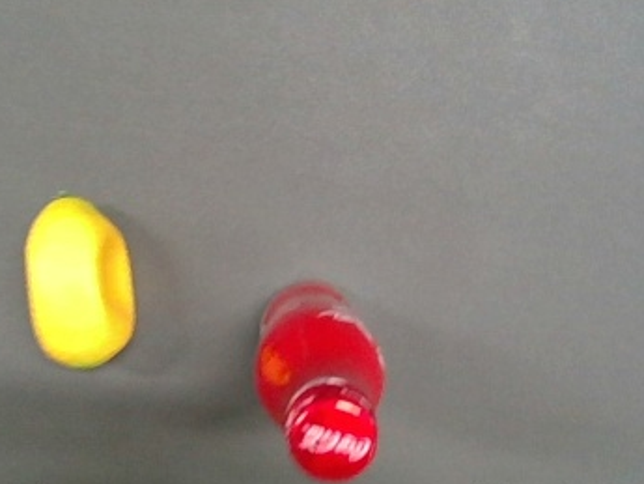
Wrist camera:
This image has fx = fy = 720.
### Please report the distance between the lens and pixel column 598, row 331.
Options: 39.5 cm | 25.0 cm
39.5 cm

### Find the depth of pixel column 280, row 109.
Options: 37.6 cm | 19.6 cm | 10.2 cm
37.6 cm

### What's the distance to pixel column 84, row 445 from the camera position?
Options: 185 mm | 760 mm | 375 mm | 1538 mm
375 mm

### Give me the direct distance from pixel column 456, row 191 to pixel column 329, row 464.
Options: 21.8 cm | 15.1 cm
21.8 cm

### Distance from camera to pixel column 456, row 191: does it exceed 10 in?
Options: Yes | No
Yes

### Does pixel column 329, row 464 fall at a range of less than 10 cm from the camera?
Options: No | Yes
No

